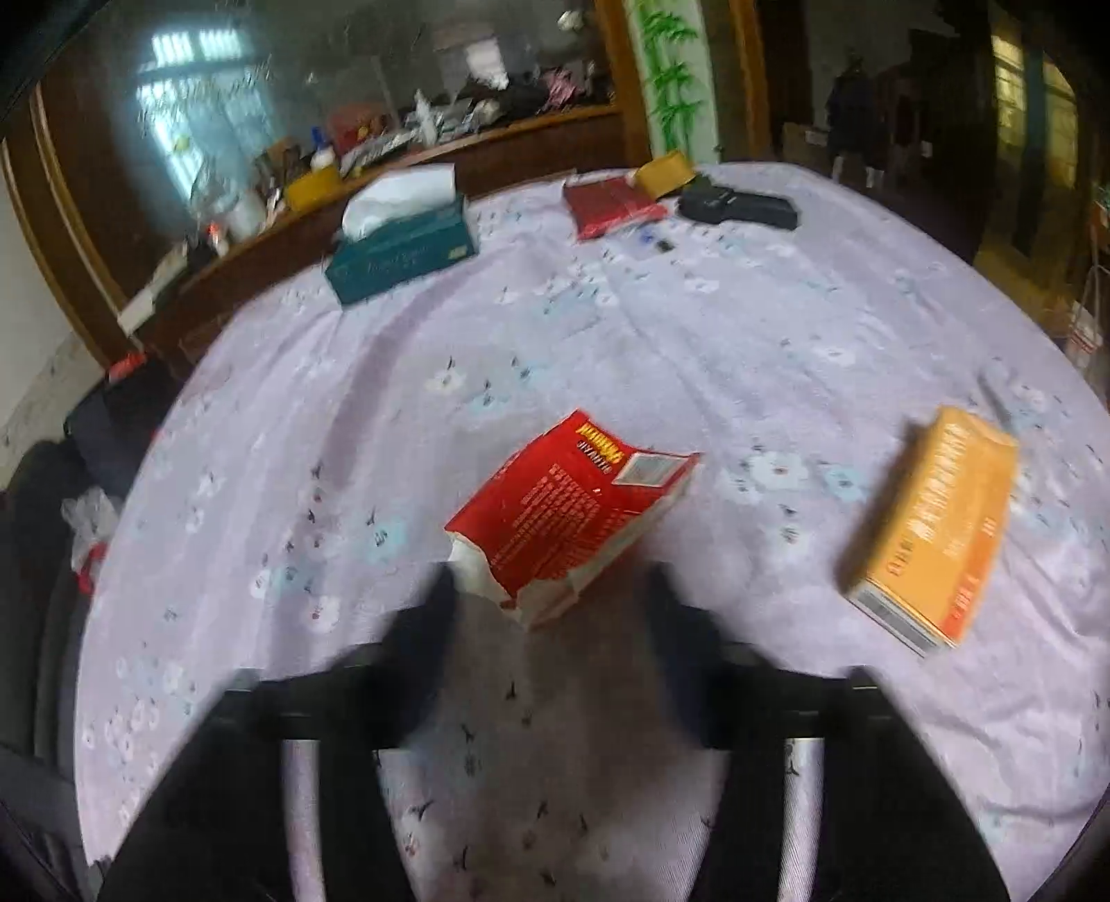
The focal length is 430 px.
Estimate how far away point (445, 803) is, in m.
0.108
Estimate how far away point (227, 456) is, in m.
0.264
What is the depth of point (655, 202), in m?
0.334
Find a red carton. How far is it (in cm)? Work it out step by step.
Pixel: (576, 496)
Opposite edges: (478, 594), (628, 445)
Size in the image = sqrt((628 - 478)^2 + (594 - 445)^2) = 211 px
Real size ≈ 8.6 cm
Depth = focal length * real size / size in the image = 430 * 8.6 / 211 = 17.5 cm
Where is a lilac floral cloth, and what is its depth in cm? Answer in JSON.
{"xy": [630, 330], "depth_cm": 24.3}
